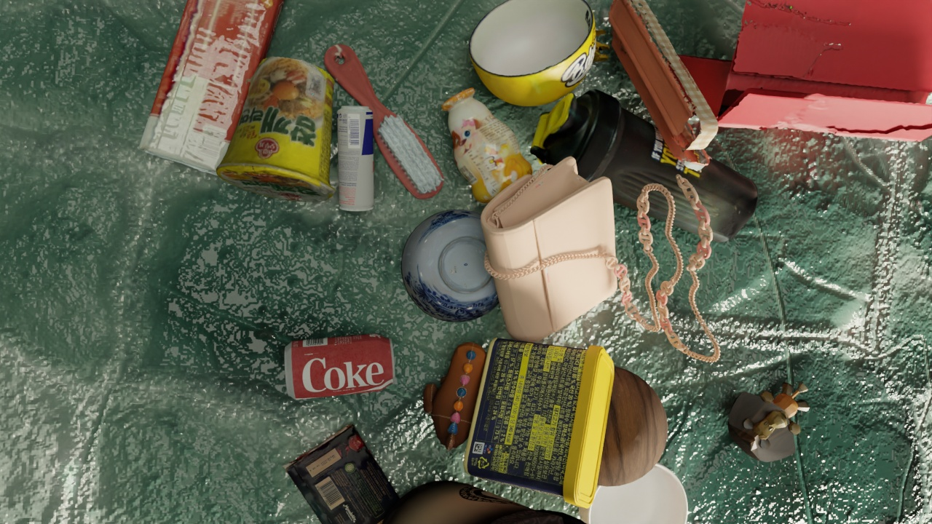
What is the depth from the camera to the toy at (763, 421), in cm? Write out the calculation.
Edge pixels: (730, 410), (808, 410)
Real size across the view ≈ 8.1 cm
Size in pixels = 808 - 730 = 78 px
Focal length ≈ 670 px
Distance from the camera = focal length · real size / size in pixels = 670 · 8.1 / 78 = 69.6 cm
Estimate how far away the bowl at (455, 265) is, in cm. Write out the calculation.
Edge pixels: (449, 210), (449, 321)
Real size across the view ≈ 10.7 cm
Size in pixels = 321 - 210 = 111 px
Distance from the camera = focal length · real size / size in pixels = 670 · 10.7 / 111 = 64.6 cm
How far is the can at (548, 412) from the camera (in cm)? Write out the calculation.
Edge pixels: (601, 347), (568, 503)
Real size across the view ≈ 14.6 cm
Size in pixels = √((601 - 568)² + (503 - 347)²) = 159 px
Distance from the camera = focal length · real size / size in pixels = 670 · 14.6 / 159 = 61.5 cm
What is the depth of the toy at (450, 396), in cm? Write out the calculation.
Edge pixels: (471, 341), (447, 448)
Real size across the view ≈ 10.1 cm
Size in pixels = √((471 - 447)² + (448 - 341)²) = 110 px
Distance from the camera = focal length · real size / size in pixels = 670 · 10.1 / 110 = 61.5 cm
